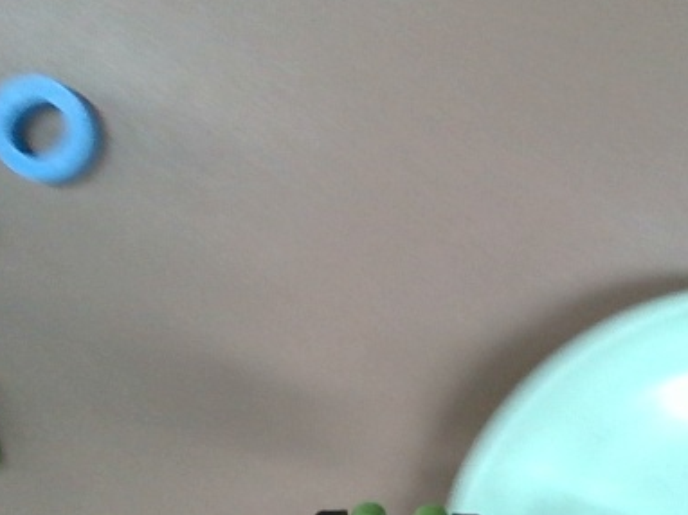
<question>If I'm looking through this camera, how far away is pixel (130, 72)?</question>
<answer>Roughly 9.6 inches from the viewpoint.</answer>
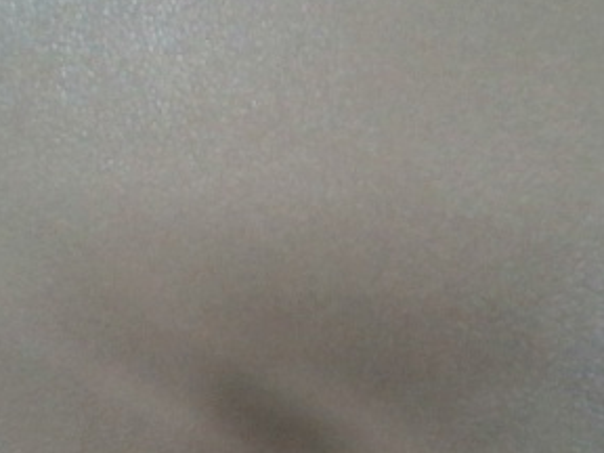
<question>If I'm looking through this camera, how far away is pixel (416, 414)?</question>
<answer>Roughly 5.9 inches from the viewpoint.</answer>
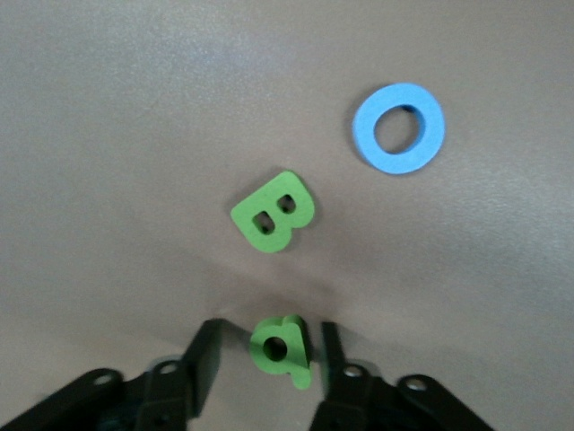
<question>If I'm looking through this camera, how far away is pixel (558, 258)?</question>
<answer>Roughly 5.6 inches from the viewpoint.</answer>
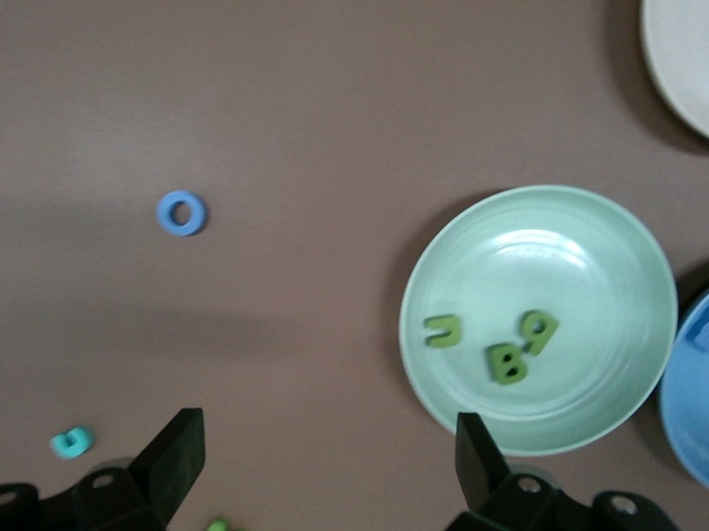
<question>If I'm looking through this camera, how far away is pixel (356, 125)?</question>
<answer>Roughly 12.3 inches from the viewpoint.</answer>
